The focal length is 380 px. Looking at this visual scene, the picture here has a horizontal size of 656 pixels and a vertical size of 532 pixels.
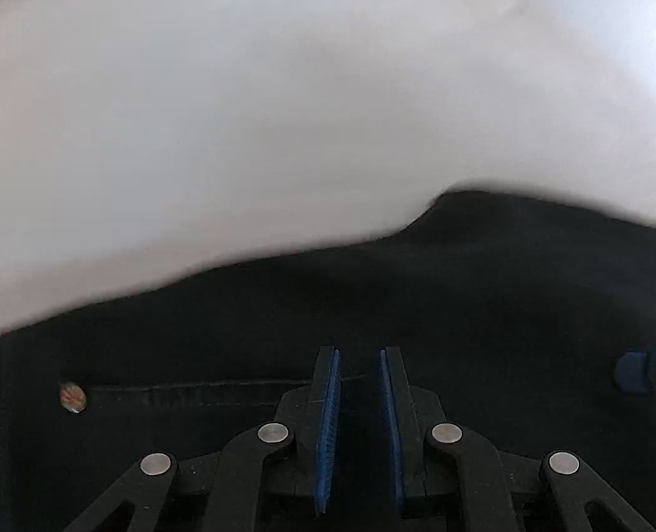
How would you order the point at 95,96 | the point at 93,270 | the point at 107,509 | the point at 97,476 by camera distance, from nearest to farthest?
the point at 107,509 → the point at 97,476 → the point at 93,270 → the point at 95,96

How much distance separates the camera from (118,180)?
22.1 centimetres

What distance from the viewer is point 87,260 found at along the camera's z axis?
0.191m

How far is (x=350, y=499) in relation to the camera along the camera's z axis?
0.355 ft

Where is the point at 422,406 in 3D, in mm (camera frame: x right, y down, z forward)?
(23, 35, 90)

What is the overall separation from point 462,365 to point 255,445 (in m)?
0.096

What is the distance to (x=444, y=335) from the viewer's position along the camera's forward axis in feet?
0.491

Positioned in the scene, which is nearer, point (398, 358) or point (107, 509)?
point (107, 509)

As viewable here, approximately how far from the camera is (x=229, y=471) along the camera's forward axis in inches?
2.61

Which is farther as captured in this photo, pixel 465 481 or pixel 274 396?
pixel 274 396

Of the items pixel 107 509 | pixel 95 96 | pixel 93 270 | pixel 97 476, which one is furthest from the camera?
pixel 95 96

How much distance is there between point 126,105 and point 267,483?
0.299 metres

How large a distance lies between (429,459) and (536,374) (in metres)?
0.094

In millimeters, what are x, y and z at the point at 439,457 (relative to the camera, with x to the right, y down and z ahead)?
(22, 40, 71)

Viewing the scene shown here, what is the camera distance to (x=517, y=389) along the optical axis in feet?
0.447

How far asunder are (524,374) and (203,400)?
0.124 m

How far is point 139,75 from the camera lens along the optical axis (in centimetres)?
29.0

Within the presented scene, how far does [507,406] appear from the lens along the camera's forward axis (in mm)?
132

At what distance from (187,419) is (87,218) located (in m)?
0.151

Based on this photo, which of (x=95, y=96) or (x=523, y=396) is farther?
(x=95, y=96)

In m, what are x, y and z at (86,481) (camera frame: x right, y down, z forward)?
(-0.085, 0.073, 0.100)

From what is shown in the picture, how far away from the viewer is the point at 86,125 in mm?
246

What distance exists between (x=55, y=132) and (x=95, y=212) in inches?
4.32
